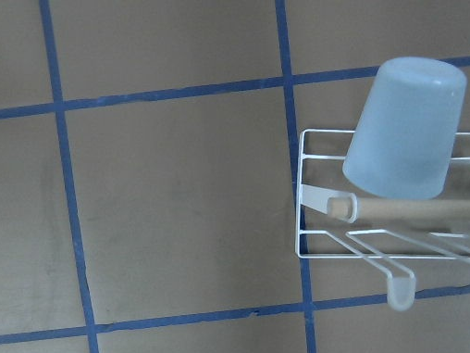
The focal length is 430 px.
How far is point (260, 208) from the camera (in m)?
0.456
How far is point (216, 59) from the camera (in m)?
0.439
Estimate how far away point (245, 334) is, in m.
0.471
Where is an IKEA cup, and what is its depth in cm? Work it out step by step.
Position in the image: (400, 150)
Edge pixels: (361, 116), (453, 139)
Size in the image = √((453 - 361)² + (139 - 116)²) = 95 px
Real size ≈ 6.4 cm
Distance = focal length · real size / size in the image = 430 · 6.4 / 95 = 29.0 cm
